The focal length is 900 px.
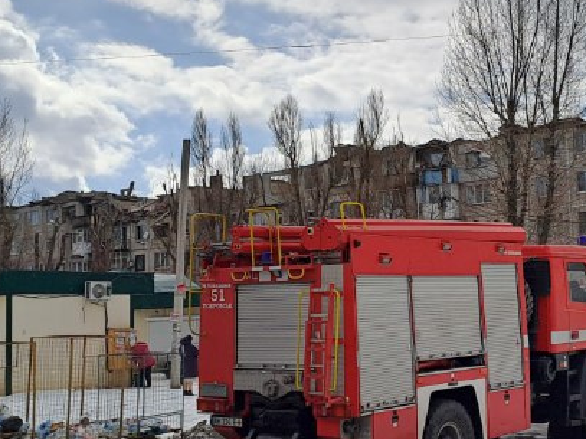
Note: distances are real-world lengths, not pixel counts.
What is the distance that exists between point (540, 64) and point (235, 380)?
2121 centimetres

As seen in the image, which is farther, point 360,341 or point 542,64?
point 542,64

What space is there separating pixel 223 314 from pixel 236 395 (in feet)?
2.95

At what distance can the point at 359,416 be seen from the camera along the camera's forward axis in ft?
29.2

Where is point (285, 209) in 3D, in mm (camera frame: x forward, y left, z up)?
(48432, 375, 532)

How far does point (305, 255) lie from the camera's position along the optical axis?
946 cm

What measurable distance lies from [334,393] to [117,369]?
6863 mm

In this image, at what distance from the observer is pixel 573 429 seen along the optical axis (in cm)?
1246

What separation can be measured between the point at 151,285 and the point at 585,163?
14386 millimetres

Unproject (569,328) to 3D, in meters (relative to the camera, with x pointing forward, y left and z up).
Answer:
(12.20, -3.78, -1.50)

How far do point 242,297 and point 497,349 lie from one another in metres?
3.18

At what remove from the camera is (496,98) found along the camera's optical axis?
2829 centimetres

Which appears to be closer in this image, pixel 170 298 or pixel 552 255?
pixel 552 255

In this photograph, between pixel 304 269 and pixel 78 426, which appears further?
pixel 78 426

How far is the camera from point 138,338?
28.1 meters

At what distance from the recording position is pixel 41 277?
24261mm

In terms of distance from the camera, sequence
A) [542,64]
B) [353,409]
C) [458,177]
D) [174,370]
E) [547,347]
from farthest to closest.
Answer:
1. [458,177]
2. [542,64]
3. [174,370]
4. [547,347]
5. [353,409]

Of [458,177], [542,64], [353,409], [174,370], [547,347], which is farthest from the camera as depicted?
[458,177]

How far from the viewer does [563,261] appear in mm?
12382

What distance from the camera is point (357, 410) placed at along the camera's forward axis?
8.86 m

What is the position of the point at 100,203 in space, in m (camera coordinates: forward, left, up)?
(76.95, 16.22, 1.31)

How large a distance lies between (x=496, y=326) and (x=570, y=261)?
93.8 inches

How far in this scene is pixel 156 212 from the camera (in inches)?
2605
